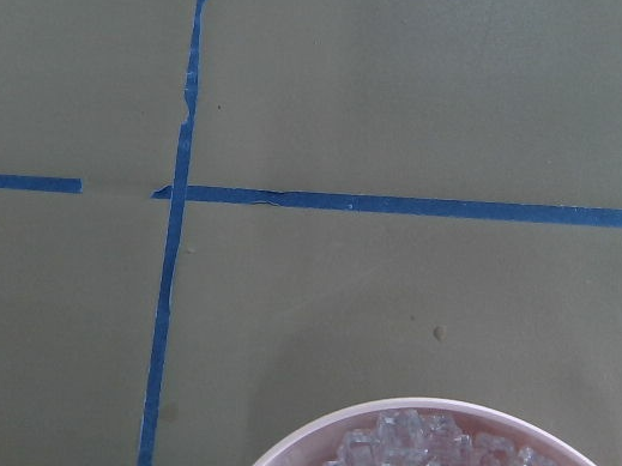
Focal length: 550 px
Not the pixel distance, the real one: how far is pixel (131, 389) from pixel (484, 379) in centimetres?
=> 21.9
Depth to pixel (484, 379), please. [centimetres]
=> 31.2
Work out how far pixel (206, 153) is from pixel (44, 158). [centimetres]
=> 12.1
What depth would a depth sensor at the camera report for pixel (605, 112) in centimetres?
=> 30.8
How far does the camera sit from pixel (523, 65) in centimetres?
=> 32.1
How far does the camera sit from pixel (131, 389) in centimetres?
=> 36.1
